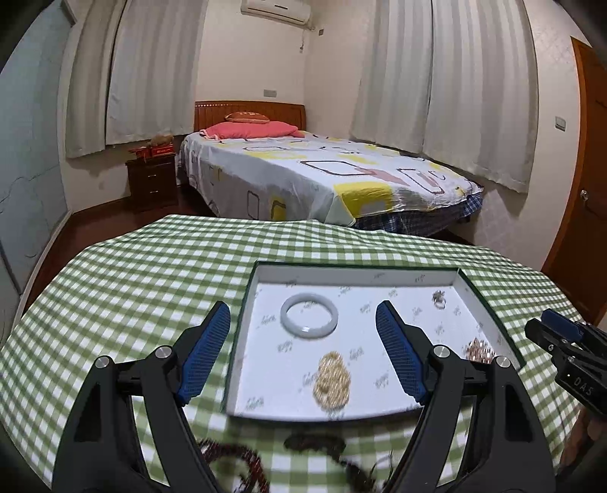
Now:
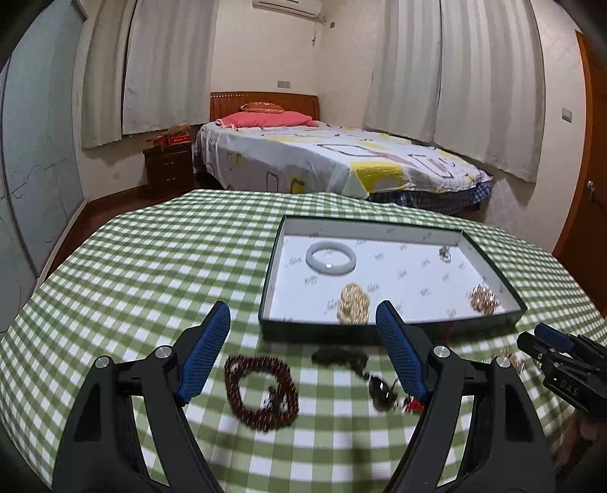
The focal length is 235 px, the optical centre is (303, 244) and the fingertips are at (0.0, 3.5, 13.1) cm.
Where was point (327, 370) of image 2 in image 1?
[301, 456]
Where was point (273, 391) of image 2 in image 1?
[243, 480]
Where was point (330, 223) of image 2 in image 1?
[309, 270]
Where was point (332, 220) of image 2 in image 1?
[313, 266]
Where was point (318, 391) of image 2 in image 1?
[292, 477]
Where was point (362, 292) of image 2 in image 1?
[342, 367]
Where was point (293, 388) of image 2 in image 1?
[263, 479]
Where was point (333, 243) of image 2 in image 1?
[312, 295]
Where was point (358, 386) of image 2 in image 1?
[335, 472]
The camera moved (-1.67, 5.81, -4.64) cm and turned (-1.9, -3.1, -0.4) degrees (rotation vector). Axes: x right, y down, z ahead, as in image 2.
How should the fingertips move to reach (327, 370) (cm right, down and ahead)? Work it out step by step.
Match in image 1: (301, 456)
Lens distortion: too large to triangulate
Estimated depth: about 18.3 cm
Right of the camera: about 2.0 cm
Down from the camera: about 11.0 cm
From the fingertips = (right, down, depth) - fingertips = (2.0, 11.0, 18.3) - (0.0, 3.5, 13.1) = (2.0, 7.5, 5.2) cm
Would the fingertips close on that exact spot? no
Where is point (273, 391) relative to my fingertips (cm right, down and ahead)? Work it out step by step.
Match in image 1: (243, 480)
Lens distortion: too large to triangulate
Estimated depth: about 15.9 cm
Right of the camera: about -2.4 cm
Down from the camera: about 11.7 cm
From the fingertips = (right, down, depth) - fingertips = (-2.4, 11.7, 15.9) - (0.0, 3.5, 13.1) = (-2.4, 8.2, 2.8) cm
Would the fingertips close on that exact spot? no
